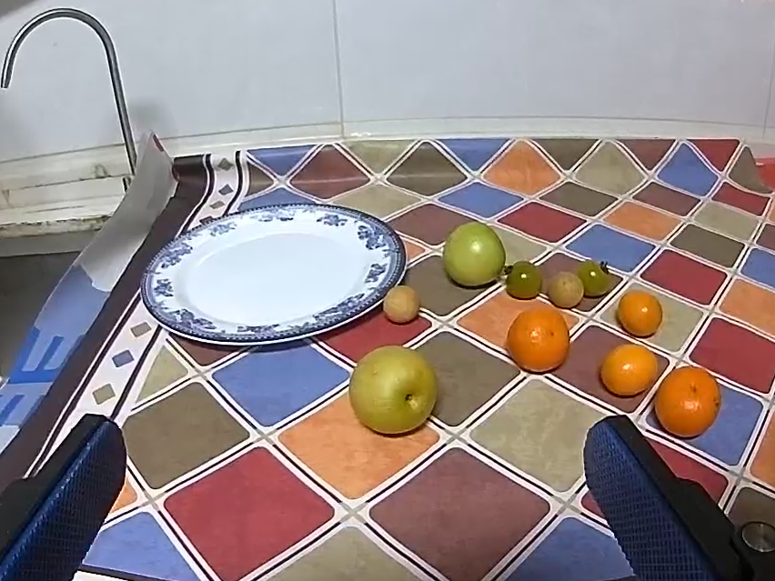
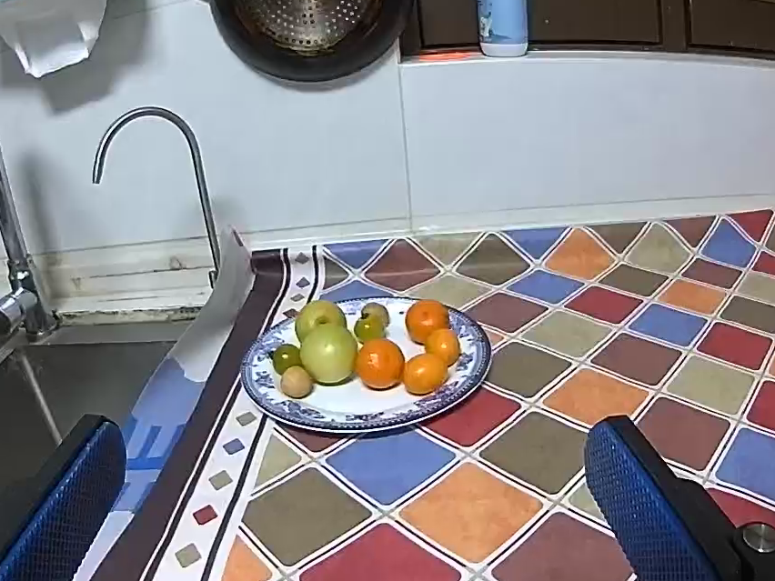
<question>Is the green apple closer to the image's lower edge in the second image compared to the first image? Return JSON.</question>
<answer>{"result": "yes"}</answer>
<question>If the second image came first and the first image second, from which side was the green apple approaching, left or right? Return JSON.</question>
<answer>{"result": "left"}</answer>
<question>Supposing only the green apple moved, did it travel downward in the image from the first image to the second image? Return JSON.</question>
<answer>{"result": "yes"}</answer>
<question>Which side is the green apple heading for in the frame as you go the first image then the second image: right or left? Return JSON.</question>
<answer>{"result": "left"}</answer>
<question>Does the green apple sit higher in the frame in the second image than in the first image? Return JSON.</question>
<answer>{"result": "no"}</answer>
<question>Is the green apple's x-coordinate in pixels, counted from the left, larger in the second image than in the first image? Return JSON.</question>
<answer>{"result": "no"}</answer>
